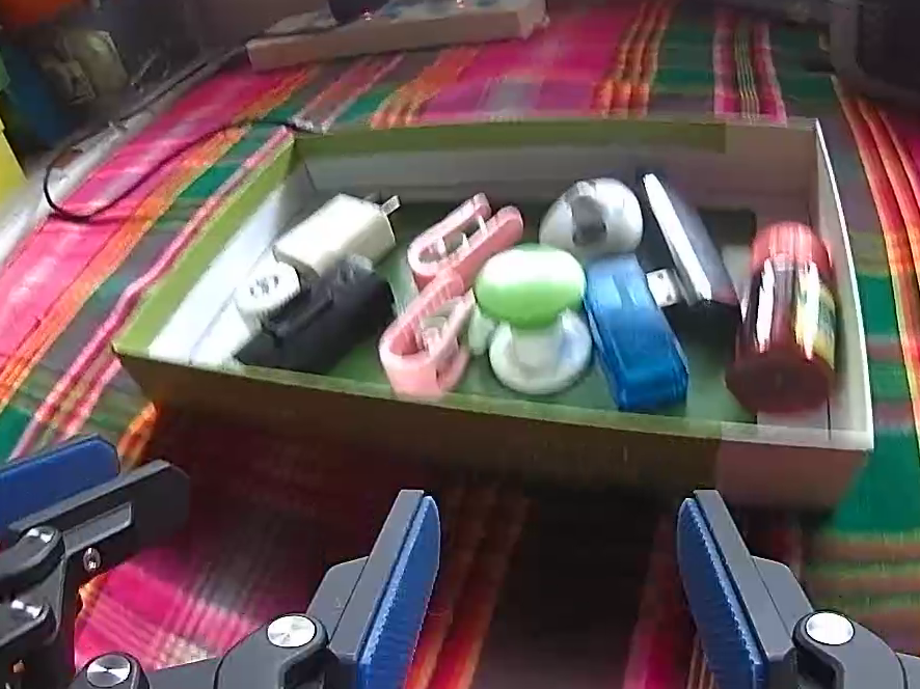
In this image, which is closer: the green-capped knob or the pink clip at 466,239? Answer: the green-capped knob
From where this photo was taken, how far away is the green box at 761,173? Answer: approximately 9.6 inches
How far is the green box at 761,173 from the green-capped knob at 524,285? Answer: approximately 4.8 inches
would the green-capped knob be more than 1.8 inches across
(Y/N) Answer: N
